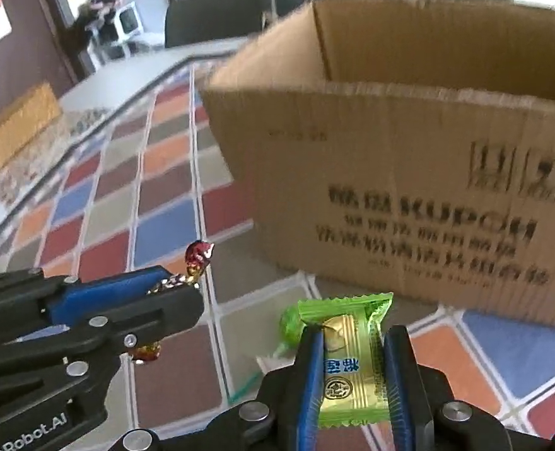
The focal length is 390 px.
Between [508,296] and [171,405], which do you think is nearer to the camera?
[508,296]

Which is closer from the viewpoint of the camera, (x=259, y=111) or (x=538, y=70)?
(x=259, y=111)

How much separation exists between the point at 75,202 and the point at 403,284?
435 millimetres

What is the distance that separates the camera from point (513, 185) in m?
0.133

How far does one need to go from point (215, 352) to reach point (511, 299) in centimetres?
19.1

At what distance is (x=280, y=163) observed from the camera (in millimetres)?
197

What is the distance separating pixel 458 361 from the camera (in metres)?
0.198

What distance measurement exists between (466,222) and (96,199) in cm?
43.5

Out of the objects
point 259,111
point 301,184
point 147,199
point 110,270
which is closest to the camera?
point 259,111

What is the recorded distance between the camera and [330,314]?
0.408 feet

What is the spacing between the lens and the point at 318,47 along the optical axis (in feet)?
0.940

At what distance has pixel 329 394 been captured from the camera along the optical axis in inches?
4.23

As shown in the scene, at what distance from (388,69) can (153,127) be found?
1.303 ft

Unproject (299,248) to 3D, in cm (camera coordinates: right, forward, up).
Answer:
(1.4, 25.2, -1.5)

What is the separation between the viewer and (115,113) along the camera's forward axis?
67.7 cm

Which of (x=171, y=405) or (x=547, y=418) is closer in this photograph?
(x=547, y=418)

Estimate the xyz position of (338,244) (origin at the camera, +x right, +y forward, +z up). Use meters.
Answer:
(0.036, 0.228, -0.011)

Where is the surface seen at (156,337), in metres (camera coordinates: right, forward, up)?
(-0.045, 0.134, -0.040)

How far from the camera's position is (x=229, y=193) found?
0.376 m

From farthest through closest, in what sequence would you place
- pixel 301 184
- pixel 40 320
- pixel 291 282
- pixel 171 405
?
pixel 291 282
pixel 171 405
pixel 301 184
pixel 40 320

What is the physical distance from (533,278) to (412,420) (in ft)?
0.465

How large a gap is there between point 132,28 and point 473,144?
232.2 centimetres

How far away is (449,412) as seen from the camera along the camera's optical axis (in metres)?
0.067
